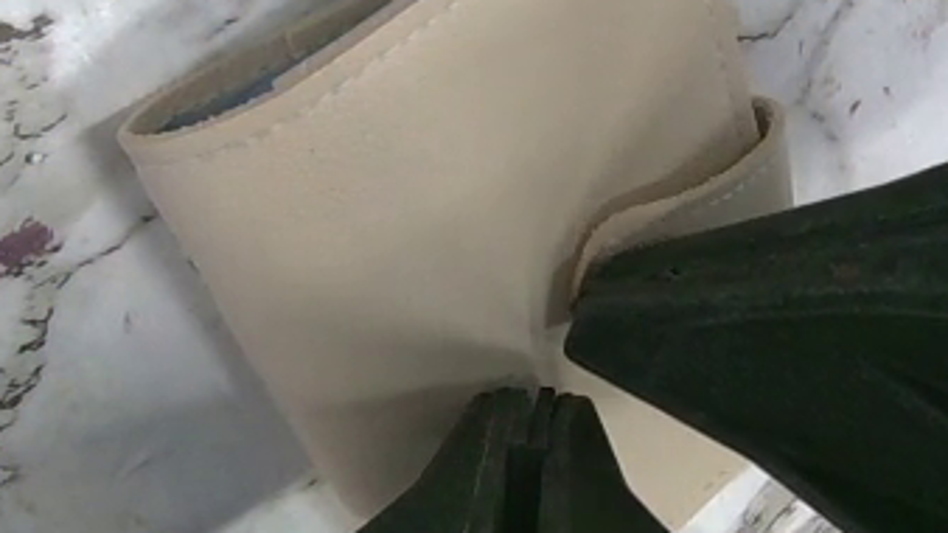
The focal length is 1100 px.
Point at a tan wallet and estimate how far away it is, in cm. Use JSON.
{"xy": [391, 183], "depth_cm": 12.1}
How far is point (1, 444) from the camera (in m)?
0.122
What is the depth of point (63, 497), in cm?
12.9
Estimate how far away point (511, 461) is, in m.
0.118
